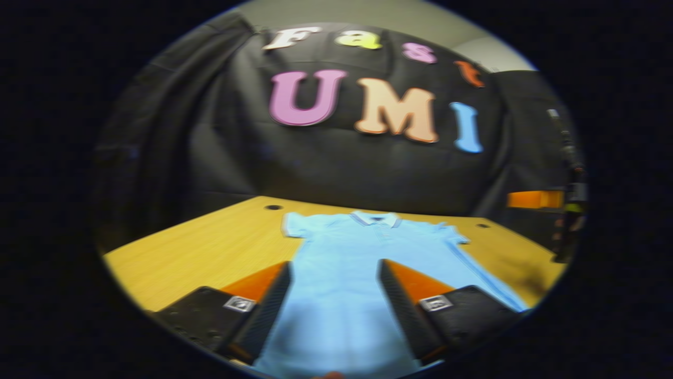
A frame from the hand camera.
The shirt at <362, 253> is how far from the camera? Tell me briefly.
About 12.1 inches from the camera.
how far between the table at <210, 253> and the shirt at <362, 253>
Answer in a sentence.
My estimate is 11.5 inches.
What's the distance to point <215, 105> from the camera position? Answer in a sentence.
It's roughly 22.3 inches from the lens.
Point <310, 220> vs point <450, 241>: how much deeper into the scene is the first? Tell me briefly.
Looks like 4.6 inches.
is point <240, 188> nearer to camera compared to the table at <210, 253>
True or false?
False.
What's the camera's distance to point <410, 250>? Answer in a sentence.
It's 12.6 inches away.
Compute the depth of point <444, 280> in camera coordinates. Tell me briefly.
7.9 inches from the camera.
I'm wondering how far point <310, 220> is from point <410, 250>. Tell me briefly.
Around 11.0 inches, point to point.
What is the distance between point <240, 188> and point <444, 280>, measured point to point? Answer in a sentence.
It comes to 30.6 inches.
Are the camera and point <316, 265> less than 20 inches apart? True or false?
True.
